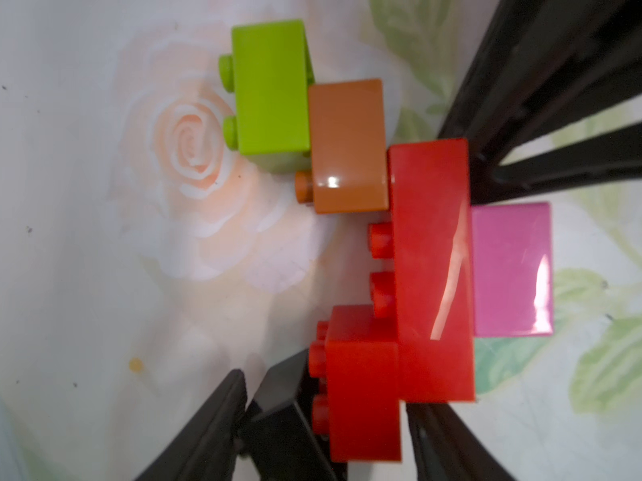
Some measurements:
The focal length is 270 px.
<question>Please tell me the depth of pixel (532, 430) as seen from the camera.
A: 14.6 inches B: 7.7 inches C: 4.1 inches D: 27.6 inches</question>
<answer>C</answer>
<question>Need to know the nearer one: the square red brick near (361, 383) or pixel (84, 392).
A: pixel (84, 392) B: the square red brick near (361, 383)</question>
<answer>B</answer>
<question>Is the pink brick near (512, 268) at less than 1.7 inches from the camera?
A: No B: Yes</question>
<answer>A</answer>
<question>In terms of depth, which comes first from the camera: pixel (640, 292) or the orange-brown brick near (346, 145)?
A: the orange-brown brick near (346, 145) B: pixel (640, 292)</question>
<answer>A</answer>
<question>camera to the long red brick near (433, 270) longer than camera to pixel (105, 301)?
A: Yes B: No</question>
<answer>B</answer>
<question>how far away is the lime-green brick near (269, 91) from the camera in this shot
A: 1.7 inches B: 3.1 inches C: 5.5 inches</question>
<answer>B</answer>
